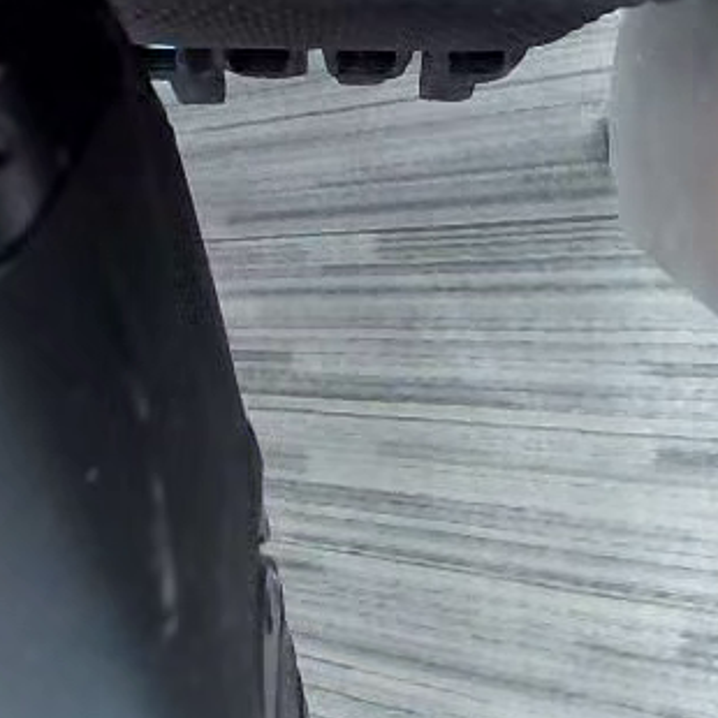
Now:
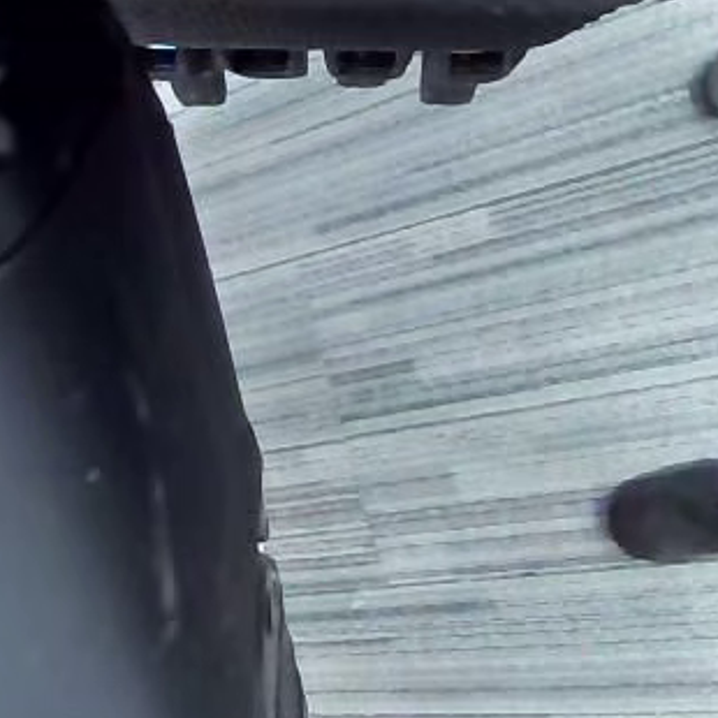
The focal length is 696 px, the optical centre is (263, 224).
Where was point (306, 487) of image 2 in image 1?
hidden
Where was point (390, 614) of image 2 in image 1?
hidden
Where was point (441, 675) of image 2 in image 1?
hidden
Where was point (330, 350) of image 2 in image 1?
hidden
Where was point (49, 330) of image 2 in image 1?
on the gripper
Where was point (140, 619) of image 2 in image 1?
on the gripper
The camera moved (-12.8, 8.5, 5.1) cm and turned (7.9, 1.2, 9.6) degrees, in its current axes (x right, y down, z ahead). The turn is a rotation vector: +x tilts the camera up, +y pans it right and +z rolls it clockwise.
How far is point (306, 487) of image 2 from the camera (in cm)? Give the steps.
Same point in image 1: hidden, so can't triangulate
Depth by eye ≈ 68.4 cm
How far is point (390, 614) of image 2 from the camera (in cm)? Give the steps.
Same point in image 1: hidden, so can't triangulate
Depth by eye ≈ 65.1 cm
